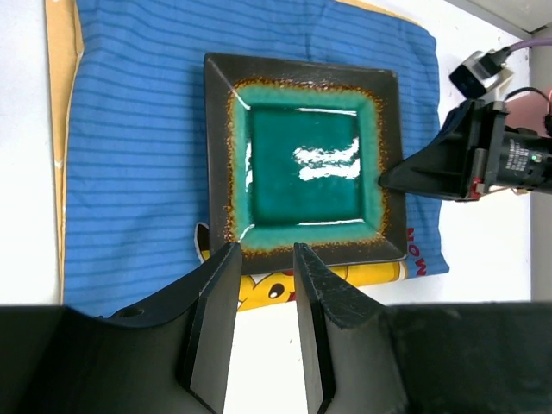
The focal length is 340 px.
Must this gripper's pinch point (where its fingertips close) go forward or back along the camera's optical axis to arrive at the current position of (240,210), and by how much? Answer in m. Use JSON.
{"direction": "forward", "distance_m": 0.182}

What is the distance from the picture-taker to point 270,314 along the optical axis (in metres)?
0.375

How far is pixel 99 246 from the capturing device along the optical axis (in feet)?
0.933

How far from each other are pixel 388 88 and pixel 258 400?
1.224 feet

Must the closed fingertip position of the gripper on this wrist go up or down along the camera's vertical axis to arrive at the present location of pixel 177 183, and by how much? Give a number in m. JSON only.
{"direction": "up", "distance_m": 0.043}

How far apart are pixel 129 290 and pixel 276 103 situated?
0.223 meters

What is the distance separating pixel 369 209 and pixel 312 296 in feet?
0.982

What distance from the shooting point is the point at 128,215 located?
0.971ft

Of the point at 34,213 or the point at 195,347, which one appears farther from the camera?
the point at 34,213

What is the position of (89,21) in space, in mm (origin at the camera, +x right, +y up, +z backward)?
(-156, 157, -275)

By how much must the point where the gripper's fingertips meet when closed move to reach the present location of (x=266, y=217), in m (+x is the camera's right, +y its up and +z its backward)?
(-0.007, 0.010, -0.189)

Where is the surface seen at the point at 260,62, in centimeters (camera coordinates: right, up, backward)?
(-1.8, 14.7, -33.1)

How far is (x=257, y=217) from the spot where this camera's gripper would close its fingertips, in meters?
0.187

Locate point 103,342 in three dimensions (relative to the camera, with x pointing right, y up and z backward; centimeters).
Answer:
(-2.3, -1.7, -4.3)

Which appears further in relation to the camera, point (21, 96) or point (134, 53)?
point (134, 53)

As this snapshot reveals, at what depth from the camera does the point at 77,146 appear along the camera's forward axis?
0.886 feet

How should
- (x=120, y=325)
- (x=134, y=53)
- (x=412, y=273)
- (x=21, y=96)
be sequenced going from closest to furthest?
(x=120, y=325) → (x=21, y=96) → (x=134, y=53) → (x=412, y=273)

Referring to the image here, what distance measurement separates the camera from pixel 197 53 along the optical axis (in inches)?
12.83

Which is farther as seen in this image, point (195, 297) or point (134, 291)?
point (134, 291)

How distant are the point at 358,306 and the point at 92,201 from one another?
0.886 ft

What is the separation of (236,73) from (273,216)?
14.4cm

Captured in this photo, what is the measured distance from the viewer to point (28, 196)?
0.867 feet

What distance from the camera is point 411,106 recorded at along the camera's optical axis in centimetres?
47.0

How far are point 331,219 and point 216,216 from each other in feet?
0.398

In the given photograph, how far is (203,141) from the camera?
12.98 inches

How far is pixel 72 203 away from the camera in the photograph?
0.274m

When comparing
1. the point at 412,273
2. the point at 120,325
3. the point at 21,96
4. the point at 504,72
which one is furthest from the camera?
the point at 412,273
